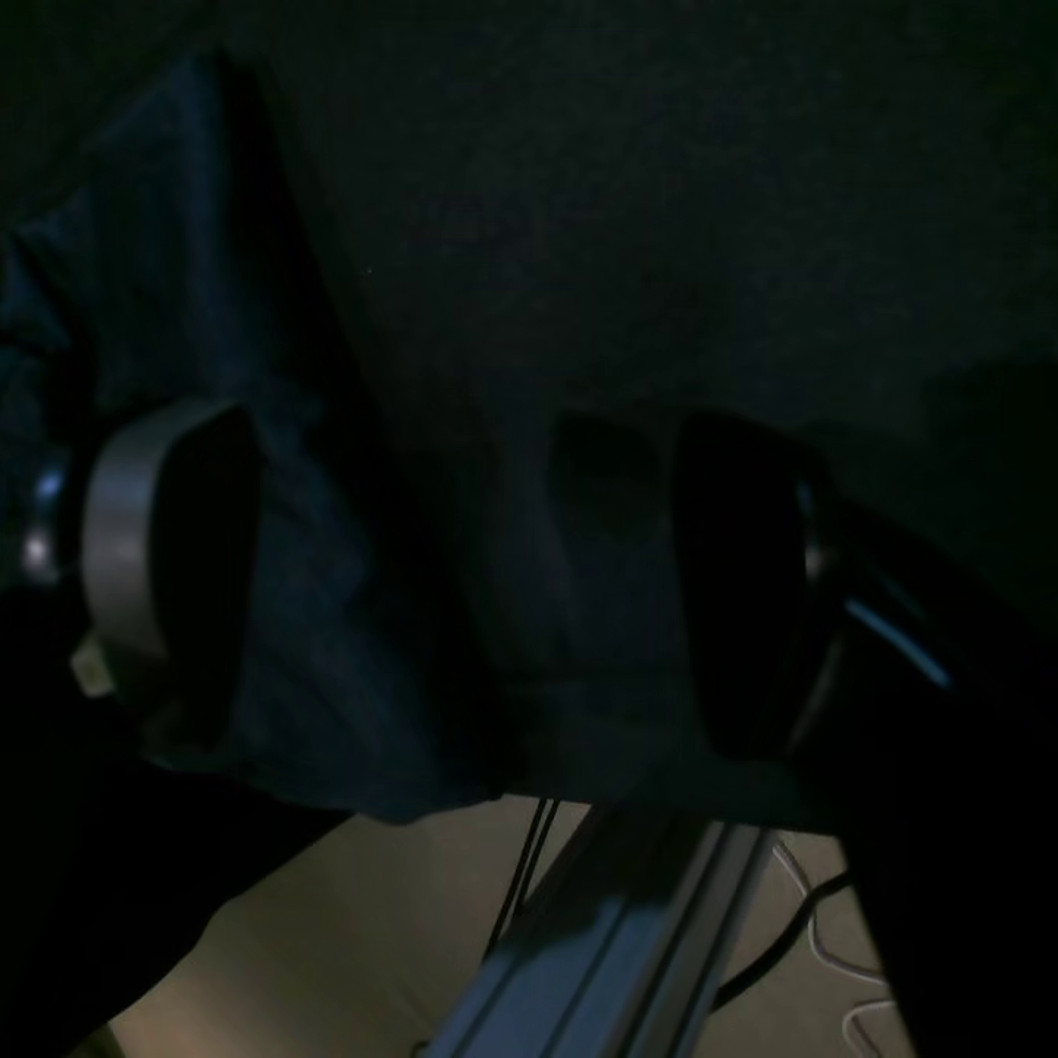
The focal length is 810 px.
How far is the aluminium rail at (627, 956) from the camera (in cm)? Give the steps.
Actual span ≈ 8.3 cm
Edge pixels: (525, 916), (716, 991)
Span in the image = √((716 − 525)² + (991 − 916)²) = 205 px
Distance = focal length × actual span ÷ span in the image = 810 × 8.3 ÷ 205 = 32.8 cm
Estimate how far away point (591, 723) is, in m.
0.241
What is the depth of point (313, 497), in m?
0.225
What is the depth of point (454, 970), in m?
1.665
